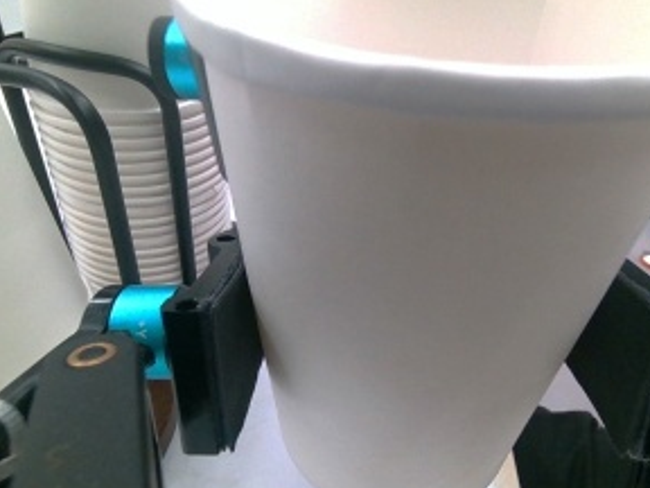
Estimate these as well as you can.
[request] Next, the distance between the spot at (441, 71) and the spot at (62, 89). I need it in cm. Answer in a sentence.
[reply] Going straight from the spot at (441, 71) to the spot at (62, 89) covers 14.9cm.
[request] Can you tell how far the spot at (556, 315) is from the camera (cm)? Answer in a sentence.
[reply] In camera coordinates, the spot at (556, 315) has a depth of 6.3cm.
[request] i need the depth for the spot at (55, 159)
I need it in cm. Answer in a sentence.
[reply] The estimated depth of the spot at (55, 159) from the camera is 20.1cm.
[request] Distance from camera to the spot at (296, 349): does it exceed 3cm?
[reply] Yes
